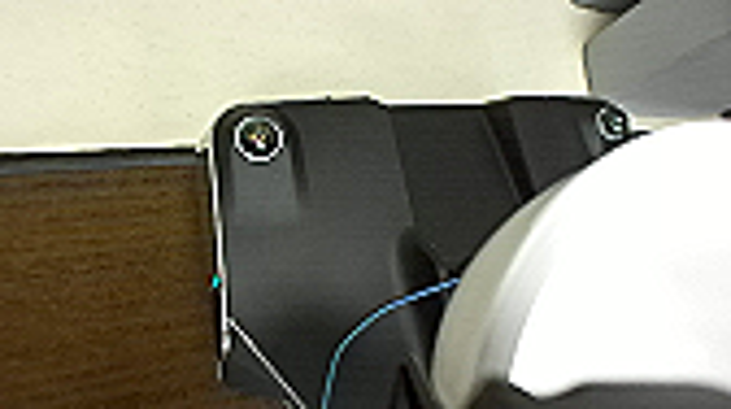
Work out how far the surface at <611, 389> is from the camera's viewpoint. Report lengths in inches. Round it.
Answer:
4 inches
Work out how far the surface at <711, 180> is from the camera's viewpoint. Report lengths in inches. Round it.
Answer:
6 inches
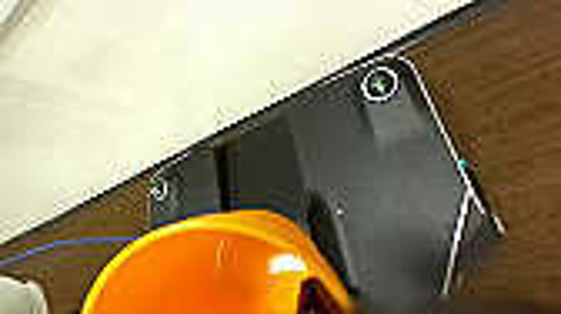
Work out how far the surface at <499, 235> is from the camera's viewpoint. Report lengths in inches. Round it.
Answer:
17 inches
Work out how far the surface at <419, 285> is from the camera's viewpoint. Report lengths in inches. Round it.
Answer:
15 inches
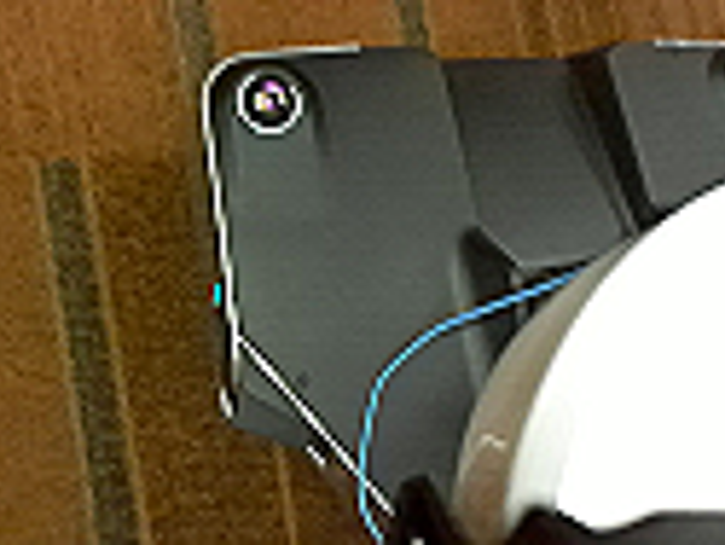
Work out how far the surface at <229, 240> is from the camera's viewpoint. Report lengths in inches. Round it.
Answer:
17 inches
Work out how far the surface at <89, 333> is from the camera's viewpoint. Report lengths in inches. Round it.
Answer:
26 inches
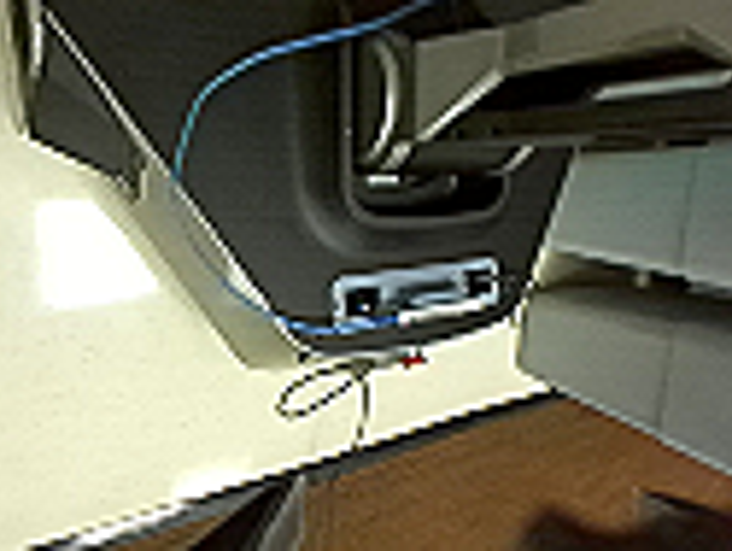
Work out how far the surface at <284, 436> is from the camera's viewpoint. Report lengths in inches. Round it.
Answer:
36 inches
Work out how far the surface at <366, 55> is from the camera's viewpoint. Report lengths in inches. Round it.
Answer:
18 inches
